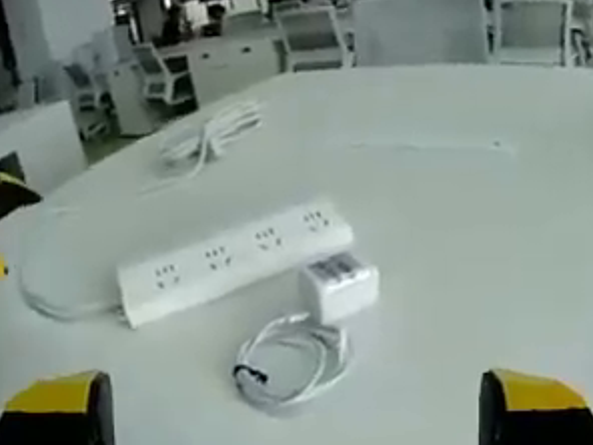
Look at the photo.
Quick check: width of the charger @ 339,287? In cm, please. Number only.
5.0
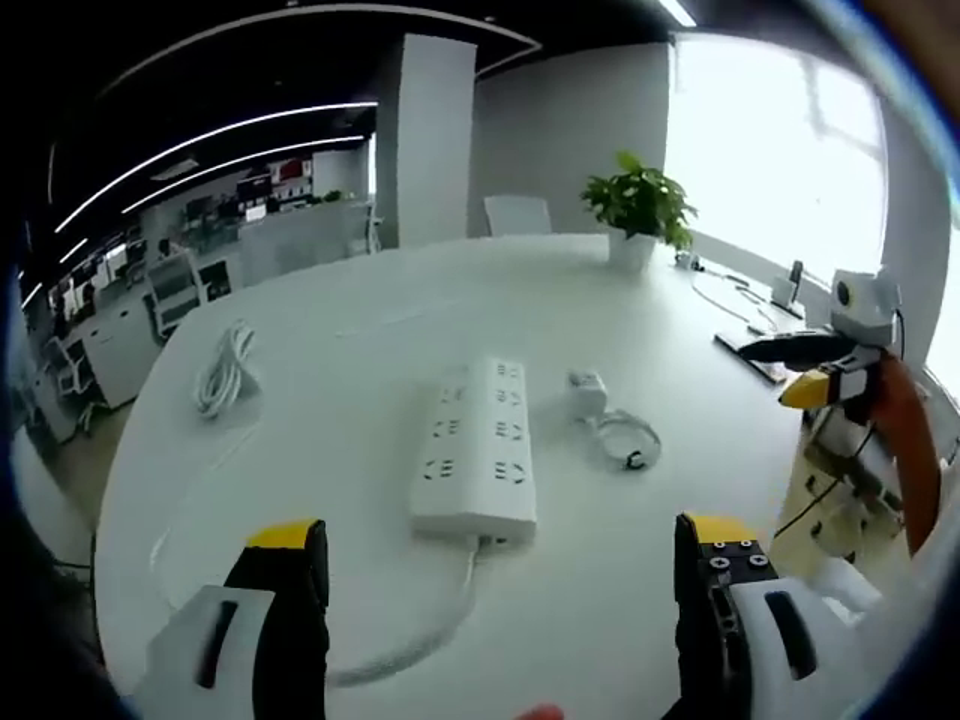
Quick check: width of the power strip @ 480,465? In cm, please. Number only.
9.1
